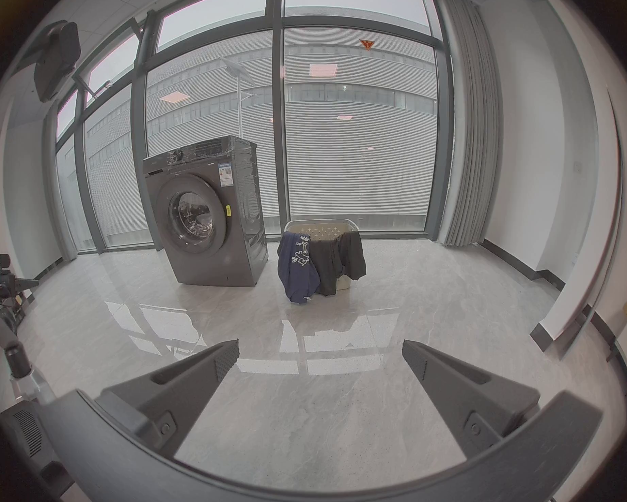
Which is nearer to us in this shot, the surface at (x=430, y=133) or the surface at (x=286, y=305)? Reply in plain English.
Answer:
The surface at (x=286, y=305) is nearer.
Could you work out the distance between the surface at (x=345, y=174) and the surface at (x=327, y=123)? Reply in plain English.
Answer:
~0.47 m
Is the surface at (x=345, y=174) nearer the camera than the surface at (x=203, y=252), or is it the reverse? Reply in plain English.
Answer:
The surface at (x=203, y=252) is nearer.
From this vantage point, how far off is the surface at (x=434, y=218)? Reply in plain English.
Answer:
Estimated at 1.56 m.
Need depth of the surface at (x=327, y=123) from the camera. Reply in plain English.
Answer:
The camera is 1.31 m from the surface at (x=327, y=123).
Give the depth of the surface at (x=286, y=396) relative to the camera. Reply in plain English.
Answer:
The surface at (x=286, y=396) sits about 0.49 m away.
What is the direct line distance between the surface at (x=434, y=218) and the surface at (x=286, y=305)? Reply in plain English.
Answer:
Straight line: 1.62 m.
